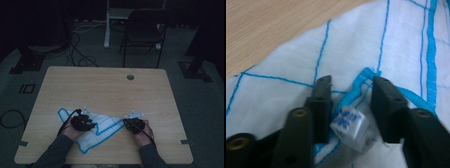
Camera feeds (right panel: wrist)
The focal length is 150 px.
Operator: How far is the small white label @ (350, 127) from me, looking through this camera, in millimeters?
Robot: 81
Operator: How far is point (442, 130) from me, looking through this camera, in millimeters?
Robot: 59
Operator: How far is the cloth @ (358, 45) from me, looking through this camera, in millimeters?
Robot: 131
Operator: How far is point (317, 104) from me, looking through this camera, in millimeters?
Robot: 74
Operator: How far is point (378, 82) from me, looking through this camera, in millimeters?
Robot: 90
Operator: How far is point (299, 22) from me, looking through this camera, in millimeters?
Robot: 131
